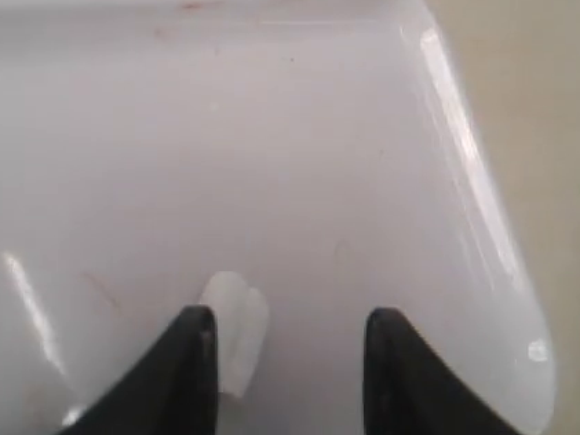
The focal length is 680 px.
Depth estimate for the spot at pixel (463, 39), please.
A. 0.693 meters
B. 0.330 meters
B.
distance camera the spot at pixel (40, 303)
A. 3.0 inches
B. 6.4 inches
B.
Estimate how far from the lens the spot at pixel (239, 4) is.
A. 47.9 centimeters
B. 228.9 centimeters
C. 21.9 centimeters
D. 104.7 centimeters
C.
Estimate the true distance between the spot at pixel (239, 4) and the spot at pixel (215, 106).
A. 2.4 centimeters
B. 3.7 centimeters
B.
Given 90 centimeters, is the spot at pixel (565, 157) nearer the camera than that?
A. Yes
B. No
A.
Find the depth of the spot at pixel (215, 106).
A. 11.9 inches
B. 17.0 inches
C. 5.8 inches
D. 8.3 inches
D.
